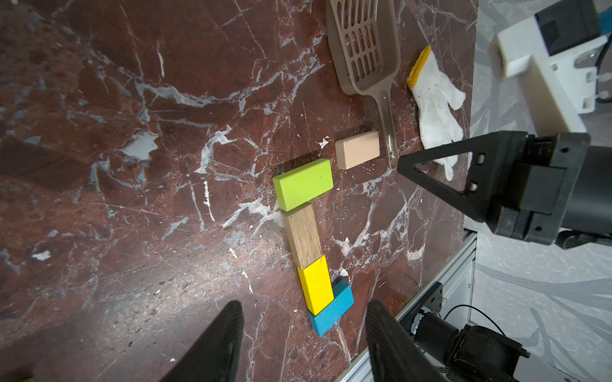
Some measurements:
Please say distance from gripper finger tip until the yellow cuff near (419, 67). -> 33 cm.
